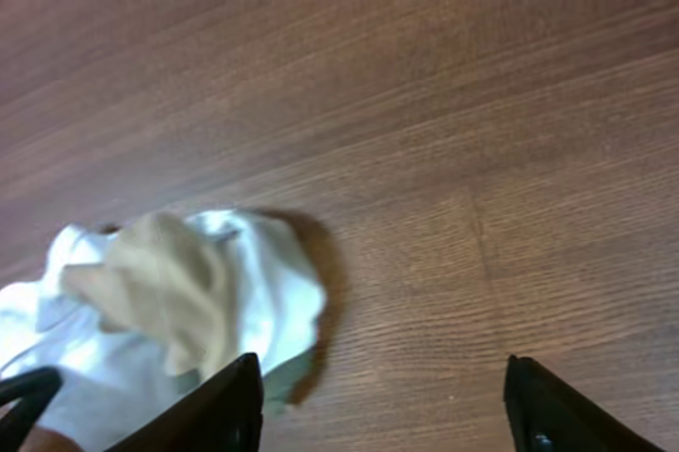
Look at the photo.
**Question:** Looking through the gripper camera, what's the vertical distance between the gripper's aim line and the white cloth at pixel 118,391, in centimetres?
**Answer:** Down 14.3 centimetres.

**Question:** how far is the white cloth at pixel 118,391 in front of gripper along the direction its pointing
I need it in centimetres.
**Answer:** About 12.7 centimetres.

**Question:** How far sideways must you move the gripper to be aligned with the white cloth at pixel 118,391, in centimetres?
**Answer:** Left 18.5 centimetres.

